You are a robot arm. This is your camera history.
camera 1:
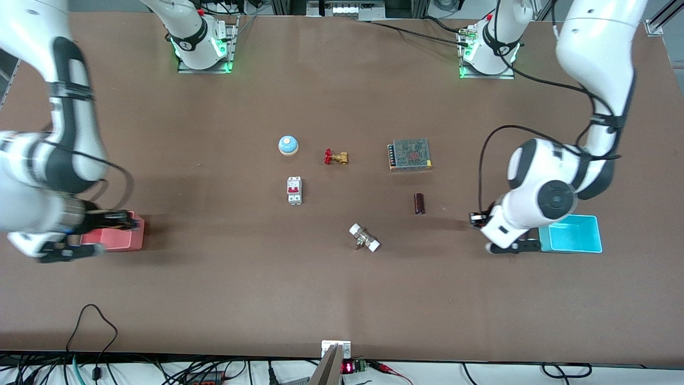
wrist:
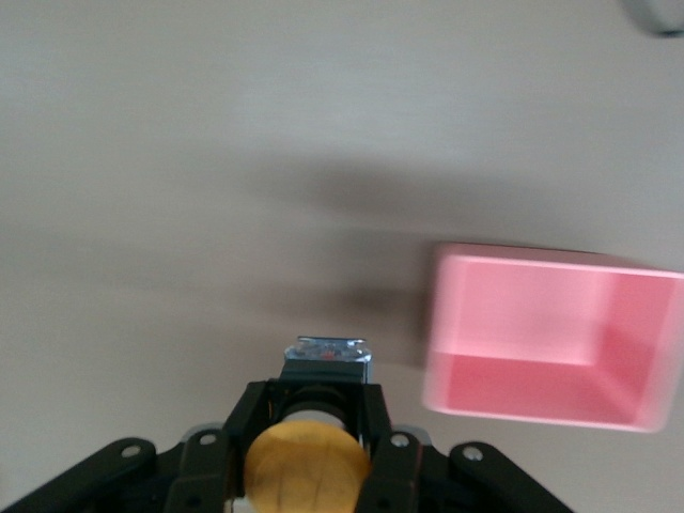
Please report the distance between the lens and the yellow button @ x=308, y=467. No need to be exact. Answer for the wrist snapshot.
Around 12 cm
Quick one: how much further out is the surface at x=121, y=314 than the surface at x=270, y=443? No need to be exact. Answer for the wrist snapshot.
Around 22 cm
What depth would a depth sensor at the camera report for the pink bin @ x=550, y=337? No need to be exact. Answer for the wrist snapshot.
Around 33 cm
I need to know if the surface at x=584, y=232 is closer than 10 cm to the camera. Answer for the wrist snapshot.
No
